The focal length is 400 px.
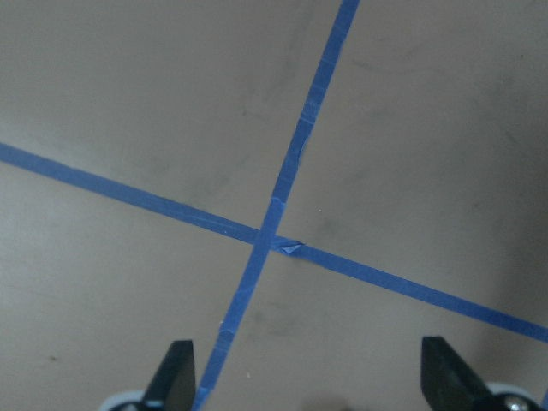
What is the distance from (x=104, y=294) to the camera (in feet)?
0.771

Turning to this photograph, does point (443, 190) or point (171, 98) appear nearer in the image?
point (171, 98)

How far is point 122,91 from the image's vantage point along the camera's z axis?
0.733 feet

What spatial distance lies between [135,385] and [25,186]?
135mm

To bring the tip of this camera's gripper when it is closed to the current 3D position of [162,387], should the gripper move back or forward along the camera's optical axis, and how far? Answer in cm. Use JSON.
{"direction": "back", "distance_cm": 4.6}

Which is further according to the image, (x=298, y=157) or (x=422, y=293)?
(x=422, y=293)

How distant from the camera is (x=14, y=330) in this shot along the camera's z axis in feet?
0.757

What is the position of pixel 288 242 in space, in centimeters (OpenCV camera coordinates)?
(0.8, 2.2, 24.5)

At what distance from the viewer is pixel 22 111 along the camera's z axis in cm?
21.8

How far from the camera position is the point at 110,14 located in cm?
21.8

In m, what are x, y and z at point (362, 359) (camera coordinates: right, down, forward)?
(0.057, 0.100, 0.261)

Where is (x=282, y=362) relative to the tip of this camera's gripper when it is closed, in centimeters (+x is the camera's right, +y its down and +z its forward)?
(-0.8, 4.2, 9.4)

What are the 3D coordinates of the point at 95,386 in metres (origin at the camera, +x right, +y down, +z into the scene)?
(-0.109, 0.109, 0.241)

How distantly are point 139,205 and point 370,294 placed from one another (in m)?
0.154

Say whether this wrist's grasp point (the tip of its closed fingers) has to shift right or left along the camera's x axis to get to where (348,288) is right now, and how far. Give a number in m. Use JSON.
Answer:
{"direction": "right", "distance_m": 0.035}

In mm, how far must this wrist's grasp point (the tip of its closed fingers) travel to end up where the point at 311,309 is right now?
93

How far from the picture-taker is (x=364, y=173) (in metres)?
0.247

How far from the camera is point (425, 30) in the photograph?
24.1cm

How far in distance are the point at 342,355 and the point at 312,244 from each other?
0.077 m

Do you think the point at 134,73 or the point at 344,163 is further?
the point at 344,163

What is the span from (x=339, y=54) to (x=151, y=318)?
195 millimetres

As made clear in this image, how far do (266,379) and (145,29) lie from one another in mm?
223

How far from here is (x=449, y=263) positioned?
0.856 feet

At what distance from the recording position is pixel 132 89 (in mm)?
224

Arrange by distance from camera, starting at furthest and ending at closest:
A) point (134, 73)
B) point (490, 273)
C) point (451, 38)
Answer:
point (490, 273)
point (451, 38)
point (134, 73)

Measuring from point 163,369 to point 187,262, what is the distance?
118 millimetres

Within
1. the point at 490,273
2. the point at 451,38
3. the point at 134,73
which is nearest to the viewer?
the point at 134,73
